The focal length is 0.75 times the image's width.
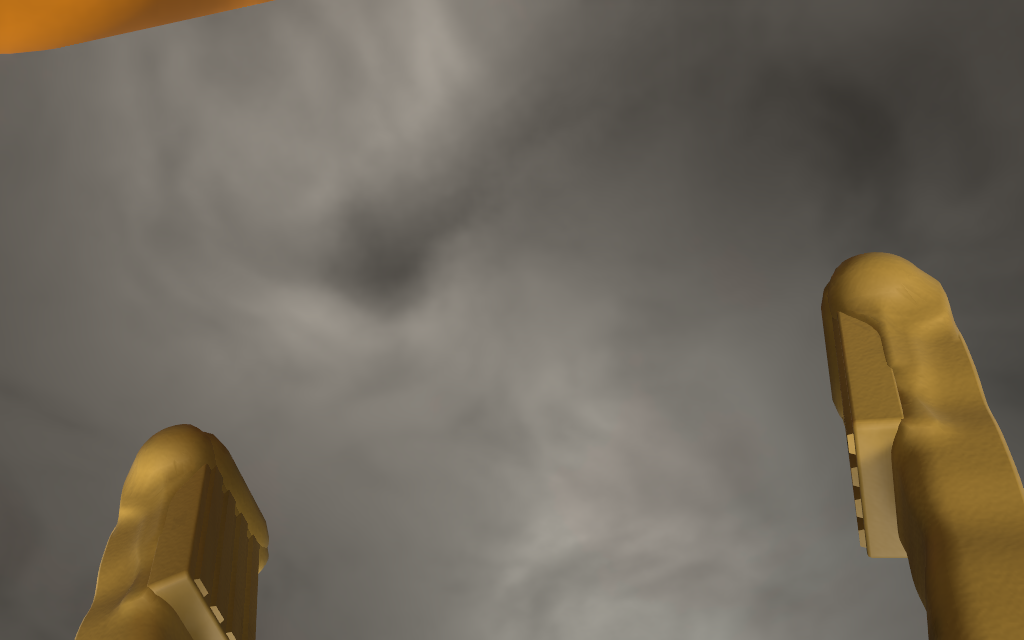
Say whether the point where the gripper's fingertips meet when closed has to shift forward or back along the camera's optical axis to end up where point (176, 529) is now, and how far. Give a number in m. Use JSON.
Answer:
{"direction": "back", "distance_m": 0.023}

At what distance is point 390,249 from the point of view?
0.639 ft

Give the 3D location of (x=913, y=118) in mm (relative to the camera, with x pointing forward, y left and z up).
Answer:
(181, -93, 47)

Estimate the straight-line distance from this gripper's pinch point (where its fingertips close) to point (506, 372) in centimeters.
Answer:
7.5

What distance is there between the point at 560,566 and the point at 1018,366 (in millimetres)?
140

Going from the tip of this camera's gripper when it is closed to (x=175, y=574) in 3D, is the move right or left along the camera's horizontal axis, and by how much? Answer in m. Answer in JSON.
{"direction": "left", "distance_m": 0.046}

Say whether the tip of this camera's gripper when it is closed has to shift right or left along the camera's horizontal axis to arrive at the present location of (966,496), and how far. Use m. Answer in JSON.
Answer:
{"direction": "right", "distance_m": 0.044}

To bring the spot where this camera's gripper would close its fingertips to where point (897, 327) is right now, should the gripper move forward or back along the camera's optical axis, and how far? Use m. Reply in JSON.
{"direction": "back", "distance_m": 0.029}

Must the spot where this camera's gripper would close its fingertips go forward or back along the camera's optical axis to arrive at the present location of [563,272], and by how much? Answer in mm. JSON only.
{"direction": "forward", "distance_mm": 63}

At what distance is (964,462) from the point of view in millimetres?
82

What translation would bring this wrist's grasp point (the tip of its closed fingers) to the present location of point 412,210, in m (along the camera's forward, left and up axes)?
(0.056, 0.026, 0.043)

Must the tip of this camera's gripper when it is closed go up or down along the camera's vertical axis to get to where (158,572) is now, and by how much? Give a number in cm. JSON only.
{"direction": "down", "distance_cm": 1.8}

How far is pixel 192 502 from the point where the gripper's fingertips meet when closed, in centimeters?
5.4

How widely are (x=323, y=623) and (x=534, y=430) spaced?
10.0cm

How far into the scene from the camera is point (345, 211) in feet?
0.625

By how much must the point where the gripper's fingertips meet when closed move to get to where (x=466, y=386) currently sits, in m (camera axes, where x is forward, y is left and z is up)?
(0.077, 0.014, -0.002)

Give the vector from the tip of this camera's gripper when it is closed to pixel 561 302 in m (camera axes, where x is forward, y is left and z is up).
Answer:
(0.066, -0.011, 0.020)

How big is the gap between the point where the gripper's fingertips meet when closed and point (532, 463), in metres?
0.092

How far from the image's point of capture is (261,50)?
17.4 cm

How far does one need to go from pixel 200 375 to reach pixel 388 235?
0.220 feet
